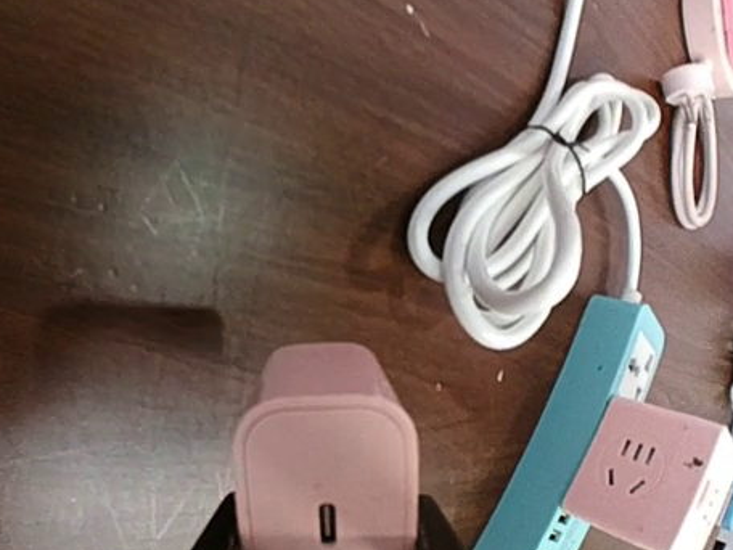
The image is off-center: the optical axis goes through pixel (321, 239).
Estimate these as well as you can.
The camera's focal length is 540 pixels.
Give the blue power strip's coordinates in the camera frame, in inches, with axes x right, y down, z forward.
[3.7, 5.5, 8.1]
